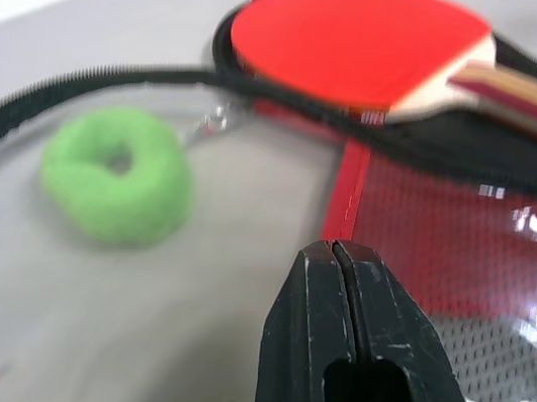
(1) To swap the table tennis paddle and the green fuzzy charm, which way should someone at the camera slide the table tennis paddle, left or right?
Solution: Left
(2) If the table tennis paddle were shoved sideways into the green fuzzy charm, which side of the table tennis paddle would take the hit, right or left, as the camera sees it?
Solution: Left
